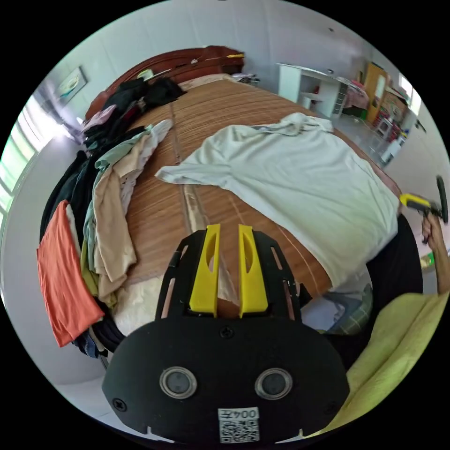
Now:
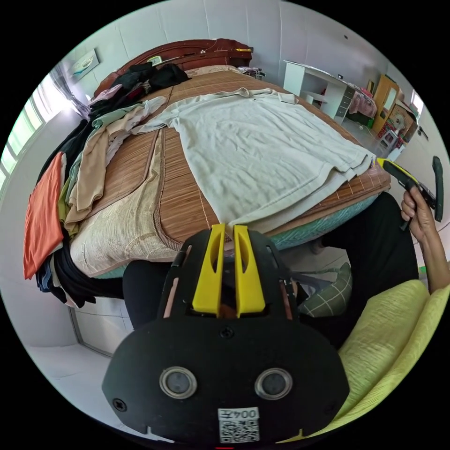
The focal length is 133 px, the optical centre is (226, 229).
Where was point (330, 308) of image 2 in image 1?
[359, 327]
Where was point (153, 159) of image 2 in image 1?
[192, 216]
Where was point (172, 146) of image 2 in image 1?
[209, 198]
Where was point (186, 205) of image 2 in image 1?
hidden
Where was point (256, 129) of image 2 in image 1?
[294, 171]
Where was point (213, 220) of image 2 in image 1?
hidden
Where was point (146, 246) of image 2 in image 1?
hidden
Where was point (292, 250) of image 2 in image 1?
hidden
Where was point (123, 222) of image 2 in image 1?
hidden
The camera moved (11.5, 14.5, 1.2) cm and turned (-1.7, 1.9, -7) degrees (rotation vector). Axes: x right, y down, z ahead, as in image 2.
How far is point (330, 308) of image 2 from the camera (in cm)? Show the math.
Same point in image 1: (359, 327)
Lens distortion: too large to triangulate
Depth by eye ≈ 19.7 cm
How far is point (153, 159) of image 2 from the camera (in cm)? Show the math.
Same point in image 1: (192, 216)
Lens distortion: too large to triangulate
Depth by eye ≈ 31.1 cm
